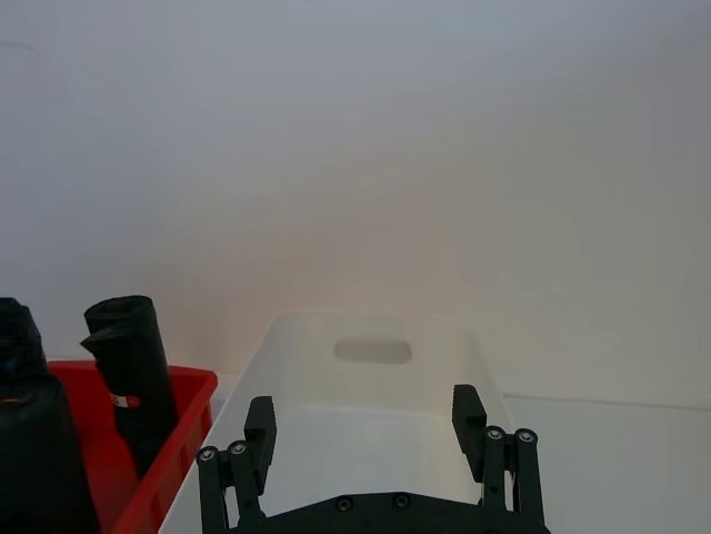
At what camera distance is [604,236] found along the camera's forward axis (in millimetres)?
416

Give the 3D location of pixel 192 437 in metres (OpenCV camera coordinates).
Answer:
(-0.136, 0.144, 0.368)

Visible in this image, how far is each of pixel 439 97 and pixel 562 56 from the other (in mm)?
105

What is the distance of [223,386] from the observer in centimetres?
50.6

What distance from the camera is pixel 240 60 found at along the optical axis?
389 millimetres

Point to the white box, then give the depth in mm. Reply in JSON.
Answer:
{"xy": [372, 350], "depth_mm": 445}

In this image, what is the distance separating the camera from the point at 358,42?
1.229 ft

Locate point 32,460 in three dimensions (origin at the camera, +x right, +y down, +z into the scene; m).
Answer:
(-0.166, 0.099, 0.223)

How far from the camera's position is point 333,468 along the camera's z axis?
1.280 ft

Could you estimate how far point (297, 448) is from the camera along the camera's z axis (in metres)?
0.408

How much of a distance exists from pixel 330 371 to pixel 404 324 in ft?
0.301

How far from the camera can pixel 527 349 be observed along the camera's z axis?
0.474m

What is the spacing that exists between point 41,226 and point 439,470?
1.575 ft

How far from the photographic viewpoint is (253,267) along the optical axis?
0.468 meters

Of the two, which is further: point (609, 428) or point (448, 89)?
point (609, 428)

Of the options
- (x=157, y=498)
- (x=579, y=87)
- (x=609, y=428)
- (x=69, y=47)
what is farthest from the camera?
(x=609, y=428)

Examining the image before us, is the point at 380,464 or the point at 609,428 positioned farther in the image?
the point at 609,428

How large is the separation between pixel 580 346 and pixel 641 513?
0.159m
